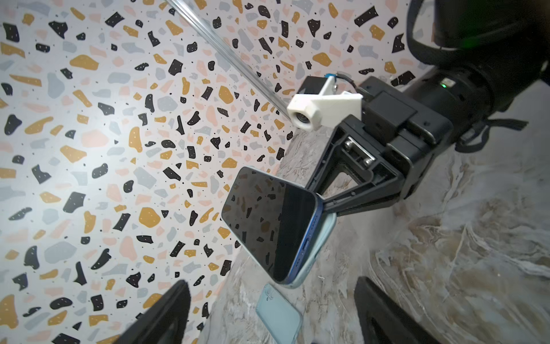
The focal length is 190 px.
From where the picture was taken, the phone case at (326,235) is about 15 cm away.
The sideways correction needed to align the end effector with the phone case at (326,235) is 4 cm to the right.
